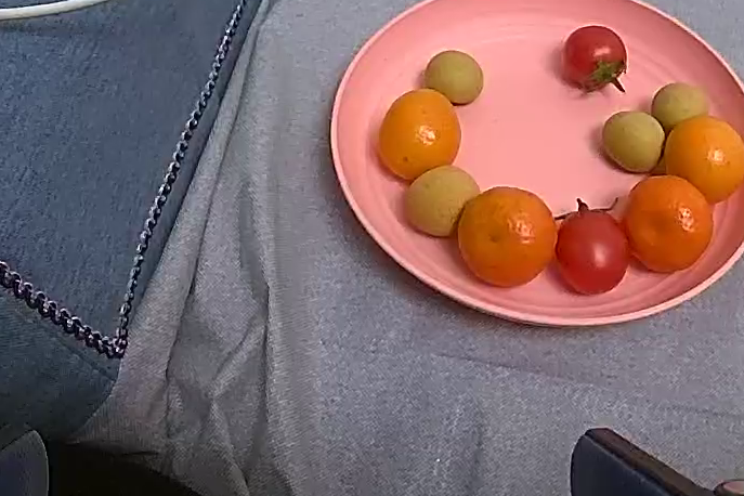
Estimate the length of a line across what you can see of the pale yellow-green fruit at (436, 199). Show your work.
Real size ≈ 2.9 cm
Edges: (418, 228), (457, 167)
Apparent size = √((457 - 418)² + (228 - 167)²) = 72 px
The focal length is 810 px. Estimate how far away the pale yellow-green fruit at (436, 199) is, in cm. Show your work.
Distance = focal length · real size / apparent size = 810 · 2.9 / 72 = 32.6 cm
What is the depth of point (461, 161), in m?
0.350
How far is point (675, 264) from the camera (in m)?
0.294
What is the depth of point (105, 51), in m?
0.271
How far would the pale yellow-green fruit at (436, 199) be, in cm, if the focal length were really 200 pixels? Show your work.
Distance = focal length · real size / apparent size = 200 · 2.9 / 72 = 8.1 cm
